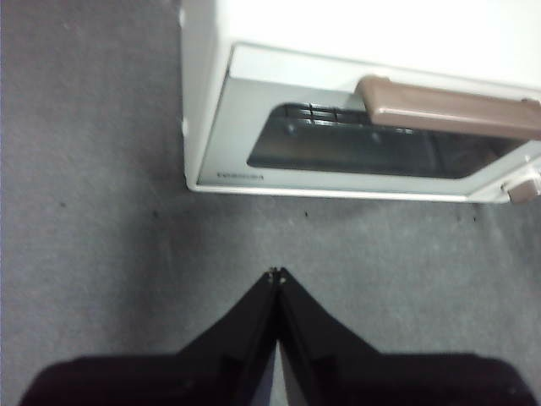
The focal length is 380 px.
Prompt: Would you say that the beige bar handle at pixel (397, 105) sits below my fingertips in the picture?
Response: No.

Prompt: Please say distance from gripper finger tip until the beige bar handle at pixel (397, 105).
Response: Roughly 13.8cm.

